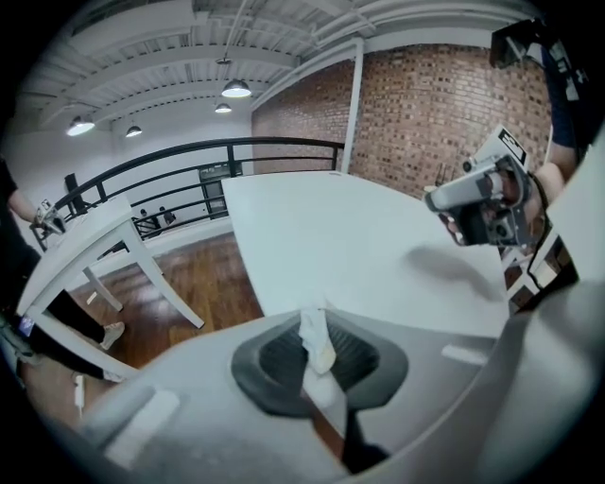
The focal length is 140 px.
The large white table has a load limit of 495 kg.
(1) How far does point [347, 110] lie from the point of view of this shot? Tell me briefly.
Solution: Measured from the camera, point [347, 110] is 1.62 m away.
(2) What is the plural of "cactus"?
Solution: Cacti or cactuses.
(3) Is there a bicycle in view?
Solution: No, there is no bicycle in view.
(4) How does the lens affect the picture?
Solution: Fisheye distortion with dark, rounded corners.
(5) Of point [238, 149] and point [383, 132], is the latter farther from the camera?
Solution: No
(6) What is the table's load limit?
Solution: The table's load limit is 495 kg.
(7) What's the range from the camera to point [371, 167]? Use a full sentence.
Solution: The distance from the camera to point [371, 167] comes out to 1.73 m.
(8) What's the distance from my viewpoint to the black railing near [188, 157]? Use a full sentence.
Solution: From the lens, the black railing near [188, 157] is about 3.45 m away.
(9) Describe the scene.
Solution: A wide-angle view shows a room with white tables, a wooden floor, a brick wall and a black railing. Hanging lamps light the white ceiling. People are partly visible at the left and right edges, and the one on the right holds a grey device.
